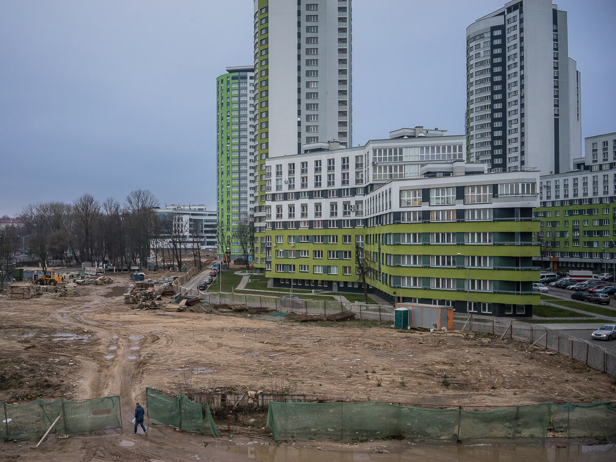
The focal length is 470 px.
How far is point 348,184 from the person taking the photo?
235ft

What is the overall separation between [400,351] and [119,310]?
36155mm

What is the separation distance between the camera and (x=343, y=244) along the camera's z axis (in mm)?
71375

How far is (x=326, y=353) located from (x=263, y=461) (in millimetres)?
16071

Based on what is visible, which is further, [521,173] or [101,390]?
[521,173]

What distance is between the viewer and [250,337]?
38.9 meters

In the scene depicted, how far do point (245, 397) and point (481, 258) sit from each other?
34.5 metres

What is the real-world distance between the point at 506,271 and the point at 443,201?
9.64 meters

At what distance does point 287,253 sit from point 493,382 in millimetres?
52825

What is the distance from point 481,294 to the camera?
1903 inches

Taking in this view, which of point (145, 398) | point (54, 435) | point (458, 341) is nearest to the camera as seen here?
point (54, 435)

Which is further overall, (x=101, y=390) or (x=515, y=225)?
(x=515, y=225)

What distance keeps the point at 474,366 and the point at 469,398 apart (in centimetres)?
636

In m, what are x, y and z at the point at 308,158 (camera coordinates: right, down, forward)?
(0.04, -11.61, 75.19)

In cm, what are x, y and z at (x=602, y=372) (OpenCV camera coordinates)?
(1703, 820, 2717)

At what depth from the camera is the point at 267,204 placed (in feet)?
262

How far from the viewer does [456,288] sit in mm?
49656

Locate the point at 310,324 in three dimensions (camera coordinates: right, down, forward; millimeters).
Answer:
(224, 9066, 45531)

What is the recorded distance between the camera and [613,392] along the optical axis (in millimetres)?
24109

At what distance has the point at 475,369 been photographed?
93.5 feet

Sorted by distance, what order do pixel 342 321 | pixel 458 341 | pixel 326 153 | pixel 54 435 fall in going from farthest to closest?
pixel 326 153 > pixel 342 321 > pixel 458 341 > pixel 54 435

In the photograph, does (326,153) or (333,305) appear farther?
(326,153)

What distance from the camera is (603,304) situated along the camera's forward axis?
58.7 metres
